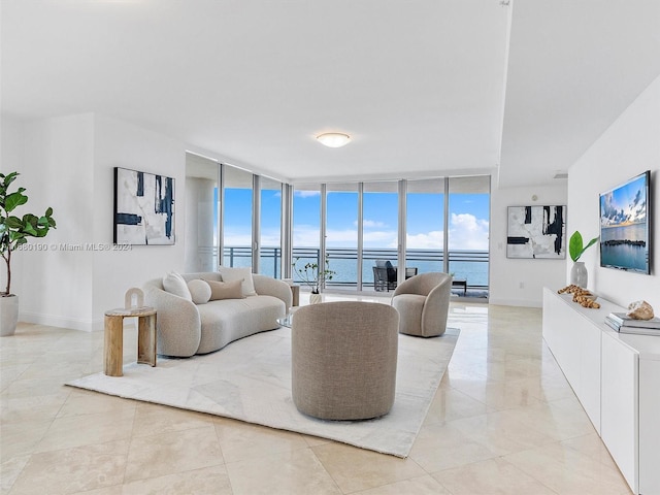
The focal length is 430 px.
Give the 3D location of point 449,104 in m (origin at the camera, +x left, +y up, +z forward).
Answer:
(-1.22, 1.46, 4.44)

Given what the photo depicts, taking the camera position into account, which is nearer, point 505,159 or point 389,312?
point 389,312

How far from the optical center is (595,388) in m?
2.57

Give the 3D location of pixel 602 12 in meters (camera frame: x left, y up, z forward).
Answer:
(-1.27, 1.09, 2.01)

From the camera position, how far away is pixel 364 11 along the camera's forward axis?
2.69 meters

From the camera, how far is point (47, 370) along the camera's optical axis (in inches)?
142

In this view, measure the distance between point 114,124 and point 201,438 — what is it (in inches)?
169

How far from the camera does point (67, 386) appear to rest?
10.6ft

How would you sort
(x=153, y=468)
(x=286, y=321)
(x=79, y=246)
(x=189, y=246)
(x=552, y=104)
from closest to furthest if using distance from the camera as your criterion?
(x=153, y=468) → (x=552, y=104) → (x=286, y=321) → (x=79, y=246) → (x=189, y=246)

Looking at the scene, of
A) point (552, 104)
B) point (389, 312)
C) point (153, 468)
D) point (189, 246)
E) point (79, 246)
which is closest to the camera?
point (153, 468)

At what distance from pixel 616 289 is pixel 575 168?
2.40 m

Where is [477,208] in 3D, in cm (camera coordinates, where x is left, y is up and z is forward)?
(-296, 77, 865)

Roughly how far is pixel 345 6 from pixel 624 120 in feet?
8.11

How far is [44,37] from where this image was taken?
124 inches

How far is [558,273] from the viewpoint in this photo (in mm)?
7930

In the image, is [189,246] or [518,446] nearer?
[518,446]

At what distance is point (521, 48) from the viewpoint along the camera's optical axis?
2.43m

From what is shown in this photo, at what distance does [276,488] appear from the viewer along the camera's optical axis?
6.33ft

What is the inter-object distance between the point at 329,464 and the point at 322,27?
2660 millimetres

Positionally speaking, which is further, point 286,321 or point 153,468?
point 286,321

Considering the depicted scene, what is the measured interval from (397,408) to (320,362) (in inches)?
27.1

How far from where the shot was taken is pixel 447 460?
220cm

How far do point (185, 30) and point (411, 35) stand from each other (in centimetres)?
156
